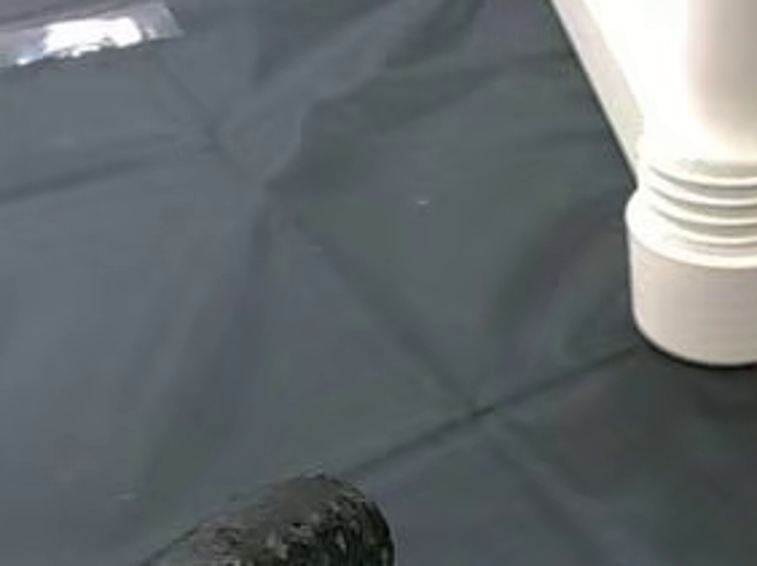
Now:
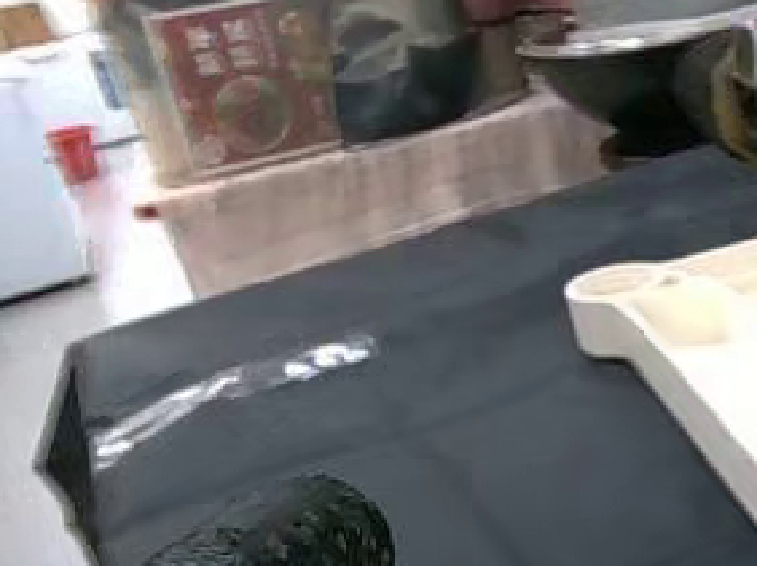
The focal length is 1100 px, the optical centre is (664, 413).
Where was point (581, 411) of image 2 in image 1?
[470, 137]
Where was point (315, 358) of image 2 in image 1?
[74, 33]
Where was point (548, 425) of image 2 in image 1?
[428, 151]
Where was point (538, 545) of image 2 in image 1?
[440, 317]
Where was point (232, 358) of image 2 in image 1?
out of view
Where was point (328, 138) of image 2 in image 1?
out of view
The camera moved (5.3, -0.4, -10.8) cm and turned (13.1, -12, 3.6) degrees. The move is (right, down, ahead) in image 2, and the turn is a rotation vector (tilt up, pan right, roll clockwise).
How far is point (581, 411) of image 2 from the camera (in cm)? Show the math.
Match in image 1: (470, 137)
Lens distortion: small
With the camera's turn undone = (470, 137) rotated by (-13.1, 12, -3.6) degrees = (697, 402)
Shift in x = 697 - 581 = 116 px
Pixels from centre = 697 - 664 = 33 px
Depth = (focal length * move right - pixels from centre * move ahead) / shift = (1100 * 5.3 - 33 * (-10.8)) / 116 = (5830 - (-356.4)) / 116 = 6186.4 / 116 = 53.3 cm
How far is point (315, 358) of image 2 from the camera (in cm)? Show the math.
Match in image 1: (74, 33)
Lens distortion: too large to triangulate
Depth ≈ 66.1 cm
